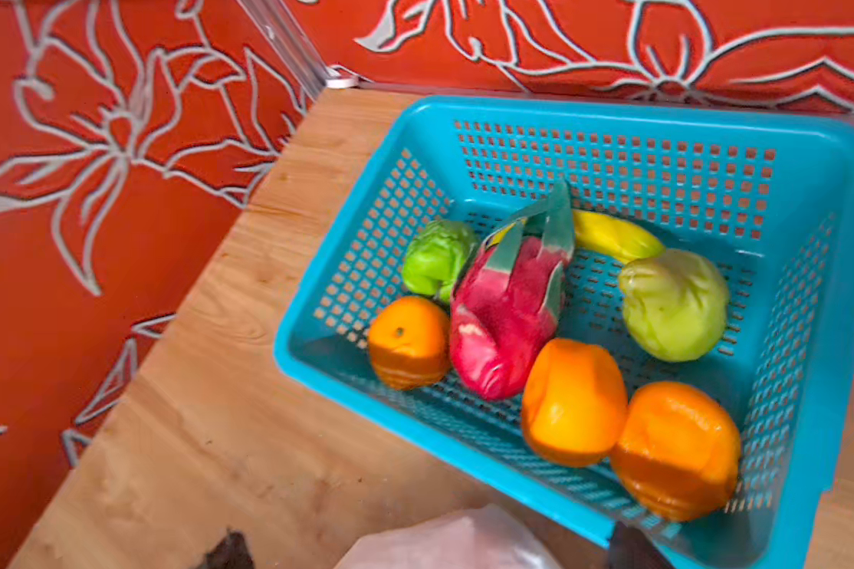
1. On the screen, which way vertically is the teal basket at pixel (749, 188) from the orange fruit at pixel (677, 453)? Up or down?
Up
2. Would you say the teal basket at pixel (749, 188) is narrower than 50 centimeters? (yes/no)
Yes
